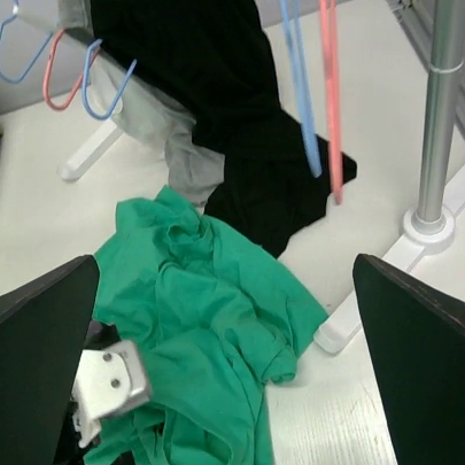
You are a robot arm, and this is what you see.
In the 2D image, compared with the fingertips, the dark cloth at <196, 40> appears higher.
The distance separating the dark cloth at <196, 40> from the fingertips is 38.1 cm.
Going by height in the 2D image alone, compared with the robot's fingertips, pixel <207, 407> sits lower.
